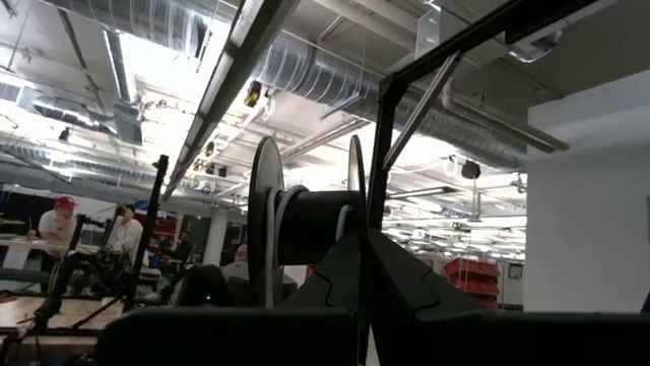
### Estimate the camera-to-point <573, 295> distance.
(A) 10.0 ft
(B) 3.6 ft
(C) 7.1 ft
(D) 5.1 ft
(A)

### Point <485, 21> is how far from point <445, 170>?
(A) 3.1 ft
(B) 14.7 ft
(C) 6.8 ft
(B)

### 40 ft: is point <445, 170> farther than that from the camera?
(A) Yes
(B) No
(B)

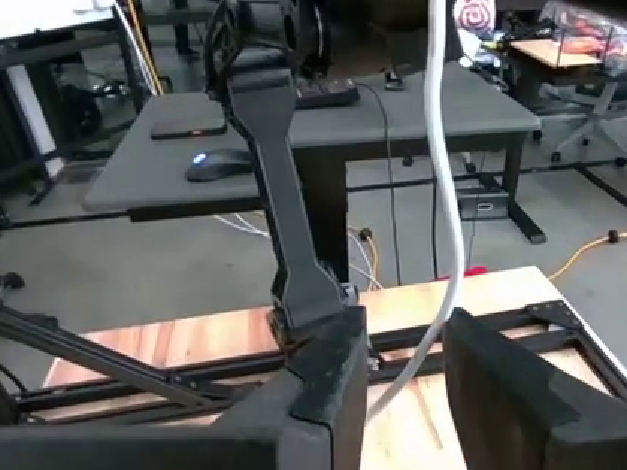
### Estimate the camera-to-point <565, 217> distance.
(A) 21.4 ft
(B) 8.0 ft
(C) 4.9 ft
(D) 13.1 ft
(B)

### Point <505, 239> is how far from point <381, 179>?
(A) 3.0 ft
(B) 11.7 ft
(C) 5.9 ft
(A)

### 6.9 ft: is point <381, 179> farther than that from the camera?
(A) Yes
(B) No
(A)

